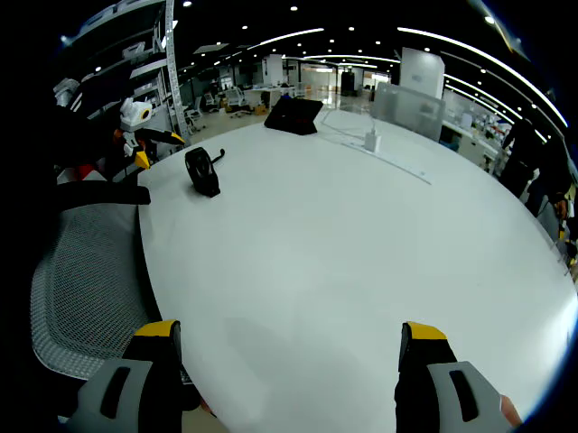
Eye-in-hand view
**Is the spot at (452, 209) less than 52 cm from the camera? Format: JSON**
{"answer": true}

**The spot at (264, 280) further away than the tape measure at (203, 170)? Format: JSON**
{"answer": false}

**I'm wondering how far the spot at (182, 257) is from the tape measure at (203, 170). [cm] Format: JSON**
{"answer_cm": 18.1}

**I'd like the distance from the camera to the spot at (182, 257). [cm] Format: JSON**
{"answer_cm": 24.0}

